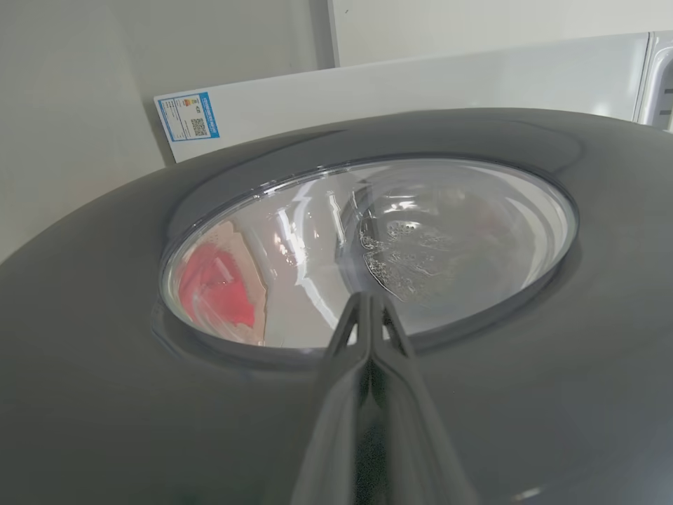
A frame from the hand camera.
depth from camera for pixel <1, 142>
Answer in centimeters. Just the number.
42.7

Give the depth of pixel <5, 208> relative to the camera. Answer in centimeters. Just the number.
42.5

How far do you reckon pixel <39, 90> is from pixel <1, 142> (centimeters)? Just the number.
9.1

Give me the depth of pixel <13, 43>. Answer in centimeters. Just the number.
44.2

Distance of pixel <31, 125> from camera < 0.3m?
No.

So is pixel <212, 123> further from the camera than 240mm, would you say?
Yes.

